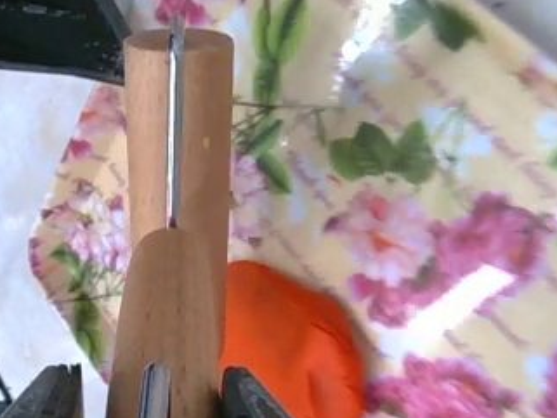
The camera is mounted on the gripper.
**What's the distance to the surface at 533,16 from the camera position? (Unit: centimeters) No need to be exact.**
It's roughly 22 centimeters from the lens.

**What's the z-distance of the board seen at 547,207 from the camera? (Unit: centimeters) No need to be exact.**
Its depth is about 22 centimeters.

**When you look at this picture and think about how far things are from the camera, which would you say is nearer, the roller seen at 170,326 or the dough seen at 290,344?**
Closer: the roller

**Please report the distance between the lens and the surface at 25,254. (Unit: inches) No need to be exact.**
Its depth is about 15 inches.

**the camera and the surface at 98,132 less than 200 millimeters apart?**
No

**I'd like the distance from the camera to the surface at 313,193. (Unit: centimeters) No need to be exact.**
Estimated at 26 centimeters.

